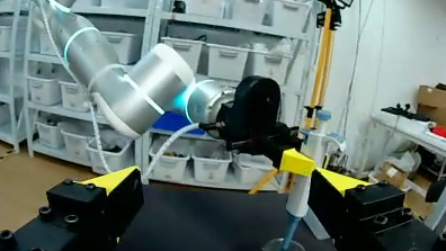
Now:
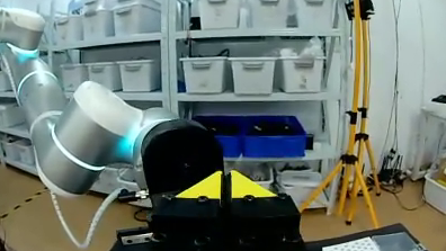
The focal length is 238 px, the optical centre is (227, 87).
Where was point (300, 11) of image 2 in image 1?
[276, 13]
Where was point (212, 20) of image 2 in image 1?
[197, 7]
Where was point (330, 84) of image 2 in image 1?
[291, 81]
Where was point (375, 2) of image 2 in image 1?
[344, 16]
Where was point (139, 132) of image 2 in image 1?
[195, 87]
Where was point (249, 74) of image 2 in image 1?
[224, 61]
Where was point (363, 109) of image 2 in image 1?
[318, 107]
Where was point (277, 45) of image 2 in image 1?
[249, 39]
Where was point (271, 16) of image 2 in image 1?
[251, 12]
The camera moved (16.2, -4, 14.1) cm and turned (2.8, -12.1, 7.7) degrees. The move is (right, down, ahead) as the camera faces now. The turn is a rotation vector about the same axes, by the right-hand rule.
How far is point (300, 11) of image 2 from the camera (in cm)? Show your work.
In image 1: (276, 13)
Lens distortion: too large to triangulate
Depth by eye ≈ 147.6 cm
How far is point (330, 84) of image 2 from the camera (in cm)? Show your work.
In image 1: (291, 81)
Lens distortion: too large to triangulate
Depth by eye ≈ 187.1 cm
